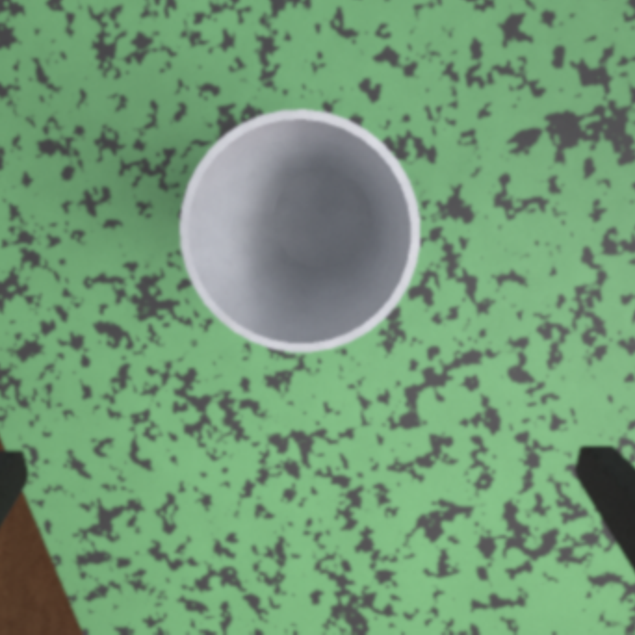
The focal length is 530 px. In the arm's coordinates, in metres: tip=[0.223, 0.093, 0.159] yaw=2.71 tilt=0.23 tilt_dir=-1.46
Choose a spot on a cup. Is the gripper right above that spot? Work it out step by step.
Cup: at (299, 231)
Spot straight below the gripper: (332, 340)
Offset right in the image ≈ -0.025 m
Offset up in the image ≈ 0.031 m
Image right, in the arm's axes = (cos(yaw), sin(yaw)) = (cos(2.71), sin(2.71)) = (-0.908, 0.418)
Image up, in the arm's axes = (-sin(yaw), cos(yaw)) = (-0.418, -0.908)
Move = offset right × image right + offset up × image up = -0.025 × (-0.908, 0.418) + 0.031 × (-0.418, -0.908) = (0.010, -0.039) m
Goal = tip + move = (0.223, 0.093) + (0.010, -0.039) = (0.233, 0.054) m
Distance to move = √(0.010² + (-0.039)²) = 0.040 m
Lined up (within 0.02 m)? 0.040 ≥ 0.02, so no
